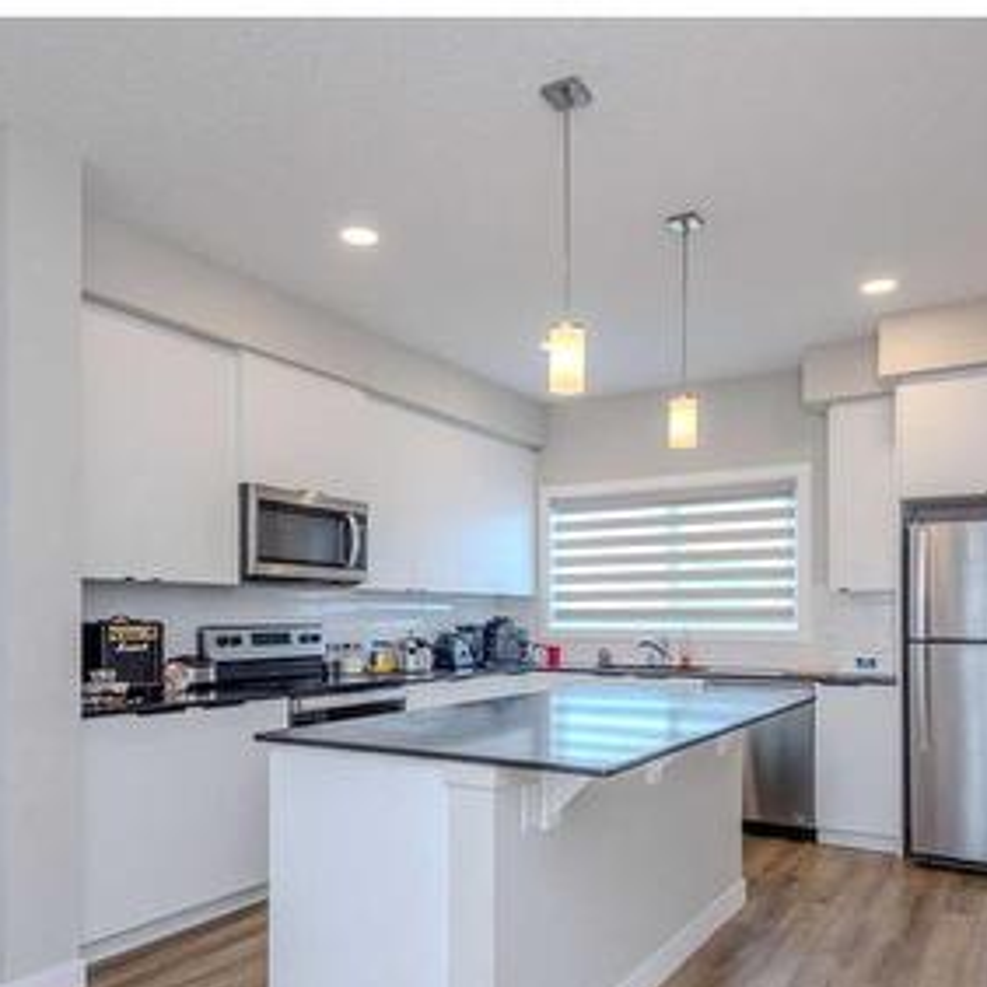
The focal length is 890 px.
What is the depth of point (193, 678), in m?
3.684
